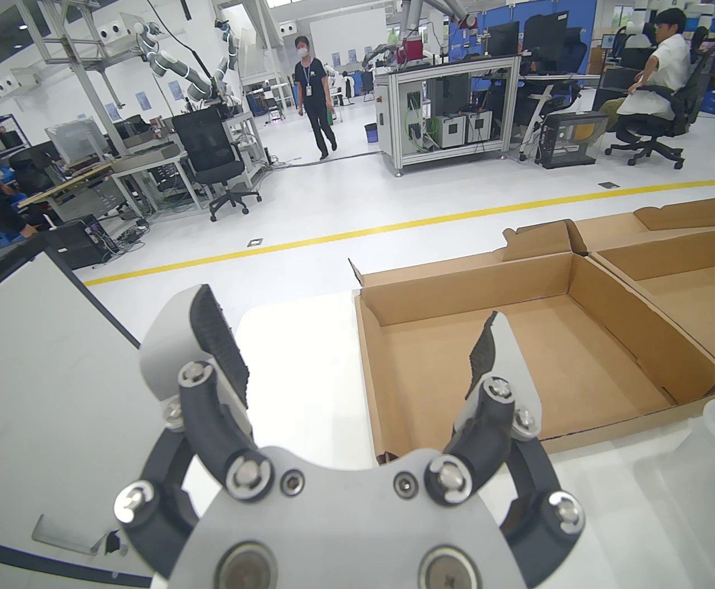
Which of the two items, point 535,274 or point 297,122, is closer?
point 535,274

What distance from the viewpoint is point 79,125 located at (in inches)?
115.34

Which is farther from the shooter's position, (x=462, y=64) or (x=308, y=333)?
(x=462, y=64)

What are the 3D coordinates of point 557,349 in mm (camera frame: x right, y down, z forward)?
(261, 65, 323)

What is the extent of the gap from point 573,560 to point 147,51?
14.767ft

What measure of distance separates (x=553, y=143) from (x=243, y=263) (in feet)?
10.29

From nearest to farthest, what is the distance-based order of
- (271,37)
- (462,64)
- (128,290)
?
(128,290) < (462,64) < (271,37)

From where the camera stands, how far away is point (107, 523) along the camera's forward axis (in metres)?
0.36

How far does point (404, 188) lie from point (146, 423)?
2746mm

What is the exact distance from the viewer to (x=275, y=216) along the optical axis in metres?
2.75

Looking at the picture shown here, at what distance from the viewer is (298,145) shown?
4692 millimetres

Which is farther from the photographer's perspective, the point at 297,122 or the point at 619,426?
the point at 297,122

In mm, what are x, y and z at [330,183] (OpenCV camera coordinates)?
(-201, -1372, 3161)

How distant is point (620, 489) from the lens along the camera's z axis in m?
0.21

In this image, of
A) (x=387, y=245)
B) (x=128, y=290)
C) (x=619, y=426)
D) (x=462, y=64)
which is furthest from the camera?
(x=462, y=64)

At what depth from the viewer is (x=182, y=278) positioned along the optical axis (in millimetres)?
2158

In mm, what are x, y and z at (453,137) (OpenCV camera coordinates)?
(1131, -1726, 2797)

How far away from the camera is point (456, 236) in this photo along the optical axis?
1907 mm

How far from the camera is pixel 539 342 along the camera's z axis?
33.7 centimetres

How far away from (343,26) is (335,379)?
7.21 meters

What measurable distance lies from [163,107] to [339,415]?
18.330 ft

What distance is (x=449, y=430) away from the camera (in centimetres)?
27.4

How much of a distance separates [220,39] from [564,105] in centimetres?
465.3
